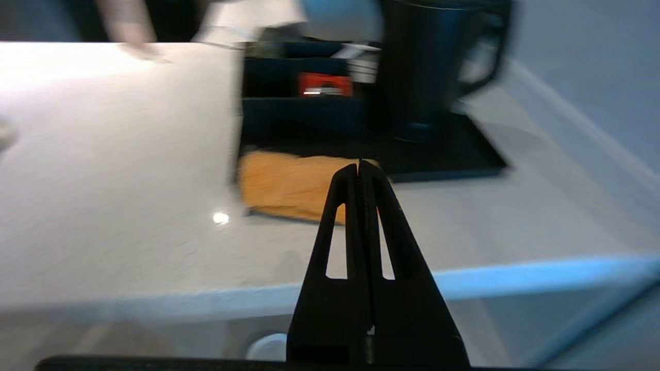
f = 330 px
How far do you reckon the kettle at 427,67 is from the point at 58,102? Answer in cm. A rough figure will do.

Estimated: 55 cm.

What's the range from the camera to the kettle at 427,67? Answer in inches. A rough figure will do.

Somewhere near 15 in.

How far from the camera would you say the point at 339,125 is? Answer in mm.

It's about 448 mm away.

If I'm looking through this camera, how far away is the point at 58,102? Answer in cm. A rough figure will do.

It's roughly 51 cm from the lens.

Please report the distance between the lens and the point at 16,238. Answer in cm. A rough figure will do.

33 cm or so.

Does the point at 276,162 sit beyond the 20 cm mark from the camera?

Yes.

